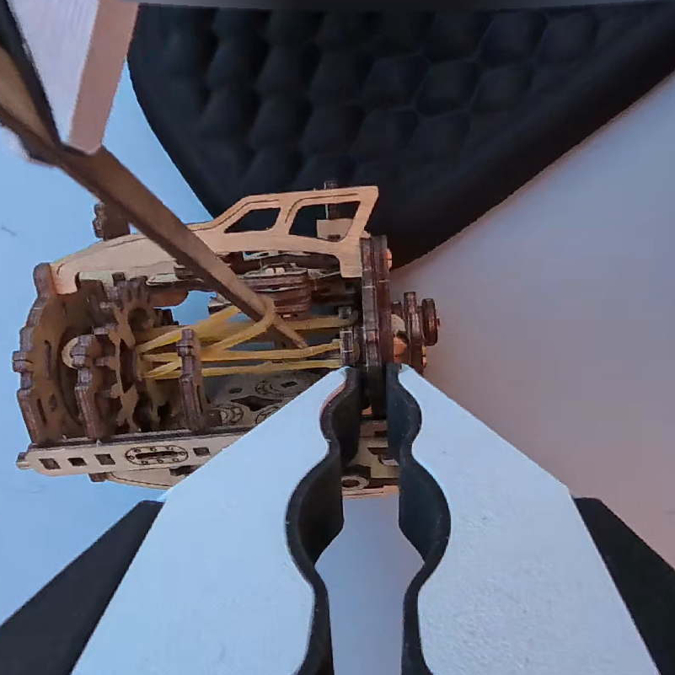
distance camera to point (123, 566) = 8.4cm
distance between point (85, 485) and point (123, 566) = 15.3cm
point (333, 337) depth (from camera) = 16.5cm
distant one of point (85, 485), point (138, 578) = point (85, 485)
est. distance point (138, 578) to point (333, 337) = 9.1cm
